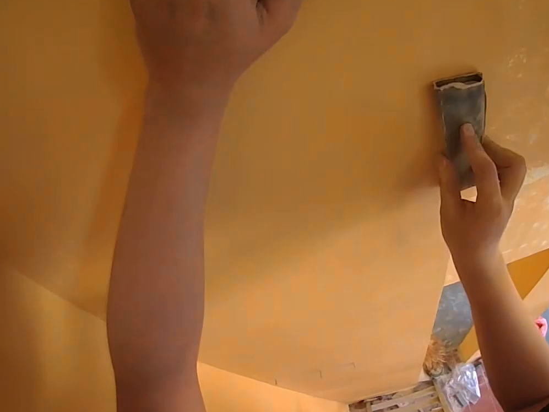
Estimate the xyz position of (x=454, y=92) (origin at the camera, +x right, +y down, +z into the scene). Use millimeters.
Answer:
(136, -93, 228)

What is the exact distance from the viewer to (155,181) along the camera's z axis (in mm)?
230

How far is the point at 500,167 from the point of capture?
259 mm

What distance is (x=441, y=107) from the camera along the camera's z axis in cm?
24.1

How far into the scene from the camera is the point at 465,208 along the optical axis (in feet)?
0.93

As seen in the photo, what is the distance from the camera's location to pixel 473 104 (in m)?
0.24

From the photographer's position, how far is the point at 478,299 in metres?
0.29

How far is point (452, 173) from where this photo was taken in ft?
0.95

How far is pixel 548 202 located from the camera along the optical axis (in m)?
0.49

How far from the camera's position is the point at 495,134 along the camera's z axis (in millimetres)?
279
